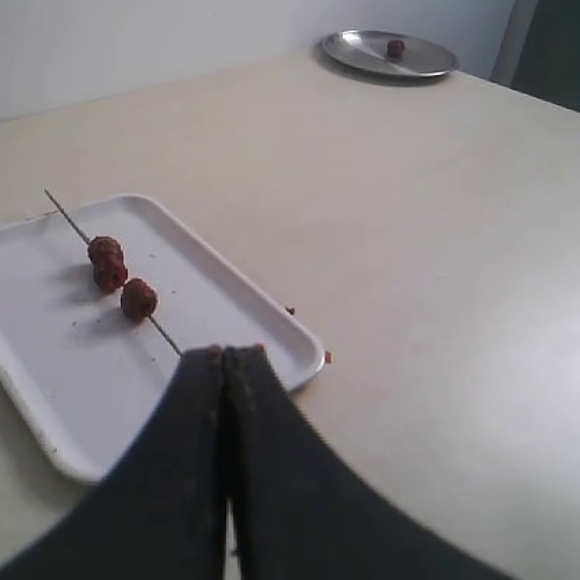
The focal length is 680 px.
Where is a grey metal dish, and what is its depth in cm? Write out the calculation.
Position in the image: (358, 49)
Edges: (321, 43), (456, 65)
Size in pixels = sqrt((456 - 321)^2 + (65 - 43)^2) = 137 px
True size: about 19.8 cm
Distance = focal length * true size / size in pixels = 680 * 19.8 / 137 = 98.3 cm
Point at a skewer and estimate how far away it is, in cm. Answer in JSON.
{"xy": [53, 199], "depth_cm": 61.4}
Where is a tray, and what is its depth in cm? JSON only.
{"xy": [83, 372], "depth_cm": 43.8}
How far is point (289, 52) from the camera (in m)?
1.007
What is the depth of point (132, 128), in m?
0.761
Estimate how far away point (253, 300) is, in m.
0.509
